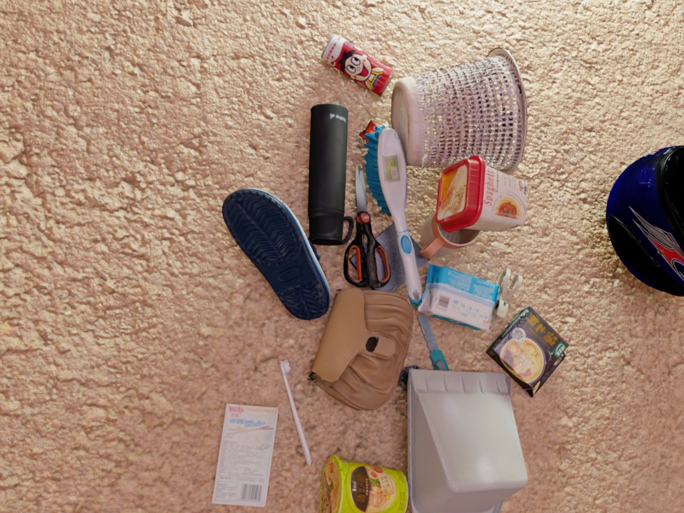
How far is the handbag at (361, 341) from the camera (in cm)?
110.3
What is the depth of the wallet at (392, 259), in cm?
118.4
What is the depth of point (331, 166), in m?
1.131
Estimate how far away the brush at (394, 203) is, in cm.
114.2
